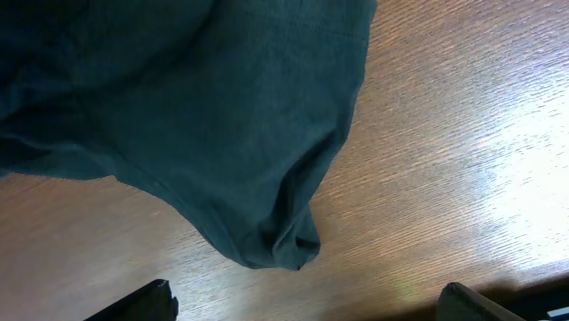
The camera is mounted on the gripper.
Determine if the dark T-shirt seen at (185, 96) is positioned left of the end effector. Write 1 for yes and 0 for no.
1
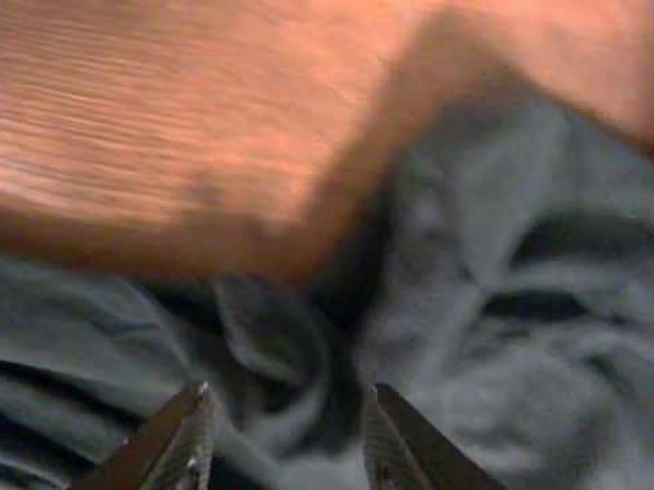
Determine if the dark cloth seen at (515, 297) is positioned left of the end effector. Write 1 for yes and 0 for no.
0
